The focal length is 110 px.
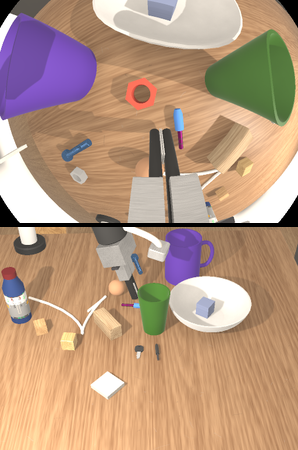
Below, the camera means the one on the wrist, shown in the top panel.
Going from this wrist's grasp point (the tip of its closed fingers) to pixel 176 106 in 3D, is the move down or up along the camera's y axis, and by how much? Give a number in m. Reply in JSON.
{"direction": "up", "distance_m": 0.034}

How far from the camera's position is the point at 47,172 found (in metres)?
1.25

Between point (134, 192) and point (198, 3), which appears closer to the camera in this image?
point (134, 192)

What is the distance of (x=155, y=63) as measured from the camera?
12.3 cm

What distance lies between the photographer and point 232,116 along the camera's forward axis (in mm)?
133

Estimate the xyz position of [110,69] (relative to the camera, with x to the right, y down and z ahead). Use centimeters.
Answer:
(-5.0, -5.5, 12.6)

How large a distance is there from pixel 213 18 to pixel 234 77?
0.12m

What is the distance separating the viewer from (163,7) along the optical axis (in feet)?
0.27

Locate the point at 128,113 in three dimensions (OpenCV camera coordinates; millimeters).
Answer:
(-27, 3, 137)

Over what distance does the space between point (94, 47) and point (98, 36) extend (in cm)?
1.8

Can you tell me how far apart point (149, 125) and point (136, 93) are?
46 mm

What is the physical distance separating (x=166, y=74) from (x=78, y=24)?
176 mm

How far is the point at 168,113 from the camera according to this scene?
0.444 feet

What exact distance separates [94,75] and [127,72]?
0.05m

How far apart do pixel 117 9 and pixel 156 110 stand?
0.496 feet

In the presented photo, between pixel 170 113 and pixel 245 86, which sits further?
pixel 170 113

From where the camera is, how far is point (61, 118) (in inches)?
5.60

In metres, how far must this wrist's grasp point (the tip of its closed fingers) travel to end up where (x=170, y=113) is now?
0.03

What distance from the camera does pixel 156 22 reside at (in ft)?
0.35

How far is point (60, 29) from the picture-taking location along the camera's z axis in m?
0.11

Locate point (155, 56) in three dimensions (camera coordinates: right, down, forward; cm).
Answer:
(0.8, -7.0, 12.1)

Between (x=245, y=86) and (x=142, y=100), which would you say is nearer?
(x=245, y=86)

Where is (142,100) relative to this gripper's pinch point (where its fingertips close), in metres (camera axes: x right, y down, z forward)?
(-0.021, -0.041, 0.006)

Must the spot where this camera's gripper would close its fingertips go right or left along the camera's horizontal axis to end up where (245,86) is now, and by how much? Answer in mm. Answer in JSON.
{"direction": "right", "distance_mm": 53}

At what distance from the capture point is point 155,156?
8.7 centimetres
